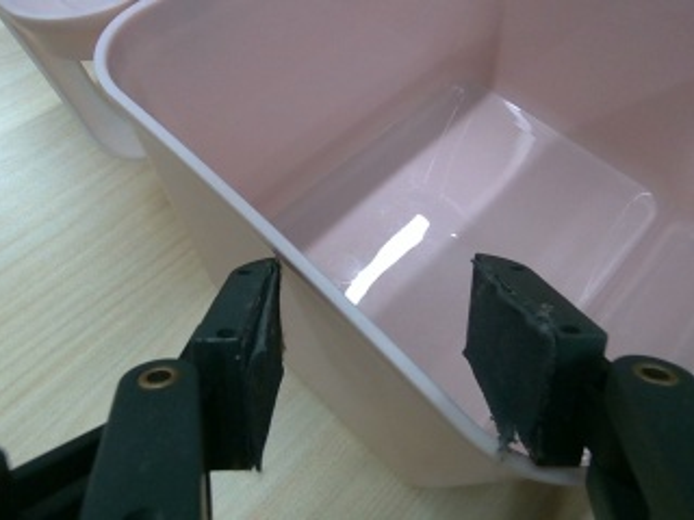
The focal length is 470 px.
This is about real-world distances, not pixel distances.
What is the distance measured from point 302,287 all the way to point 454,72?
0.778 ft

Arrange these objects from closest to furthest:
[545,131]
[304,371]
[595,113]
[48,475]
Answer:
[48,475]
[304,371]
[595,113]
[545,131]

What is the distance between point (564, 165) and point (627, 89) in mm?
49

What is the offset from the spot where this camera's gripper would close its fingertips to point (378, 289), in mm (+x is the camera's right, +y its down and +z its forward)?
(7, 7, 113)

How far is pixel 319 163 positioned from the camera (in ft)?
0.81

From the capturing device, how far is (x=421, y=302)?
0.733ft

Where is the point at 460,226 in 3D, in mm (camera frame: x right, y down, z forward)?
(59, -17, 246)

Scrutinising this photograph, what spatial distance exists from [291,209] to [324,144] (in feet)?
0.12

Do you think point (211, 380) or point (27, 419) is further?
point (27, 419)

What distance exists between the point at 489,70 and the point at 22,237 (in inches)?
10.89

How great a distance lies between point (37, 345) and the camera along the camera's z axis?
0.21 m

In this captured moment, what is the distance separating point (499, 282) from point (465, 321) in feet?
0.45

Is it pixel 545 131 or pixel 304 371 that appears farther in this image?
pixel 545 131

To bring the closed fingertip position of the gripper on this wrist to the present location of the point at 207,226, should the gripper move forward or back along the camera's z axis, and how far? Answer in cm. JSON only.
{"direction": "forward", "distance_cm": 3.2}

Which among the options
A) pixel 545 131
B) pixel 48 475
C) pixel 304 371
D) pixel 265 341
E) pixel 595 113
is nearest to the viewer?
pixel 48 475

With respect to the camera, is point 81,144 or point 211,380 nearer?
point 211,380

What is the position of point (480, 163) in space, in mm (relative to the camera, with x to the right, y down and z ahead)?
(75, -55, 267)

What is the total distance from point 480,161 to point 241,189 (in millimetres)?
137

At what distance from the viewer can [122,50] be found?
0.433ft

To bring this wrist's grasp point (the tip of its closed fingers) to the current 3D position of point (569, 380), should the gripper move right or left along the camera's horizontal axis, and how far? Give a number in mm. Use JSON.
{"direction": "right", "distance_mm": 25}

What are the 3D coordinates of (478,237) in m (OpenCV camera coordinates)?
(0.067, -0.012, 0.243)

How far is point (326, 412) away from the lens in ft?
0.65

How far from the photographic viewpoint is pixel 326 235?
0.784 feet

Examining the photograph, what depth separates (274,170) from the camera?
0.22 m

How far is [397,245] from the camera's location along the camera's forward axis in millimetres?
238

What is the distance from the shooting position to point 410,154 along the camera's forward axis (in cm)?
26.8

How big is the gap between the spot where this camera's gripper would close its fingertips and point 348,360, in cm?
2.0
